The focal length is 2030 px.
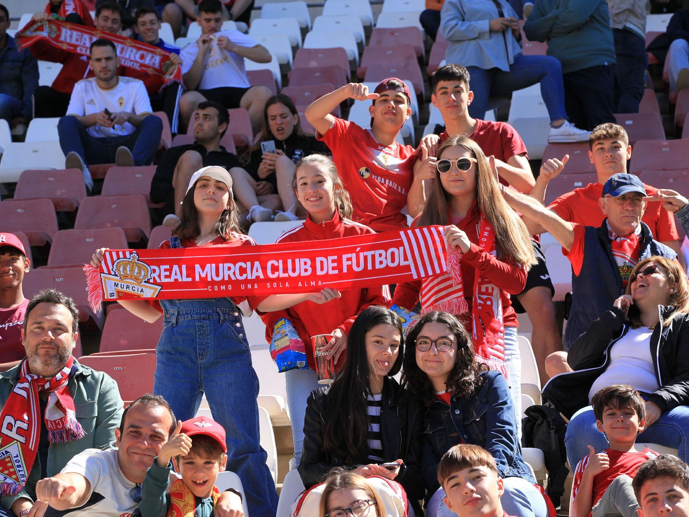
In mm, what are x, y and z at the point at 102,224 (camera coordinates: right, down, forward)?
(-1564, -221, 13096)

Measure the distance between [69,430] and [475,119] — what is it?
4.38 metres

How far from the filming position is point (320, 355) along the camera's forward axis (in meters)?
7.70

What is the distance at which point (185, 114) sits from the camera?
15.9m

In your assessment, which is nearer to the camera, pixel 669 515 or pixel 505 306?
pixel 669 515

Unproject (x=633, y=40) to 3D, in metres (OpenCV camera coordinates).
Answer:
(2.14, -1.61, 15.02)

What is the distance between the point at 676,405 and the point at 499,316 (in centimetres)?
82

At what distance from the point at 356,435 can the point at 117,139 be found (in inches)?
328

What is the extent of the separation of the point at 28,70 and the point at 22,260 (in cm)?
798

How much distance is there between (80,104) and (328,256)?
23.6 ft

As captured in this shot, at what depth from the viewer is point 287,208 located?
40.4 feet

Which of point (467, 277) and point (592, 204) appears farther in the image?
point (592, 204)

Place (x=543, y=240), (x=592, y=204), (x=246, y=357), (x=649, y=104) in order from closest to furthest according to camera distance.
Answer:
(x=246, y=357)
(x=592, y=204)
(x=543, y=240)
(x=649, y=104)

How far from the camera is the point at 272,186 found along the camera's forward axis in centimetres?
1272

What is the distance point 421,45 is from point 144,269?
10.2 m

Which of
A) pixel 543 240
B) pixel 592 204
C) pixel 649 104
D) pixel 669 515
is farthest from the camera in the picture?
pixel 649 104

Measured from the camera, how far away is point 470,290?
8041 mm

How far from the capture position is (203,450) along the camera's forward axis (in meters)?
6.53

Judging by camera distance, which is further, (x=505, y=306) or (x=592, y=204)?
(x=592, y=204)

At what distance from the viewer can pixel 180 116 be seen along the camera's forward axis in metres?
16.1

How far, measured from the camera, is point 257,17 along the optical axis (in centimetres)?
2132

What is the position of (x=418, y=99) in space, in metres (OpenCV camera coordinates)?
(0.60, -1.28, 16.39)

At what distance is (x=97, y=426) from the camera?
7.42 m
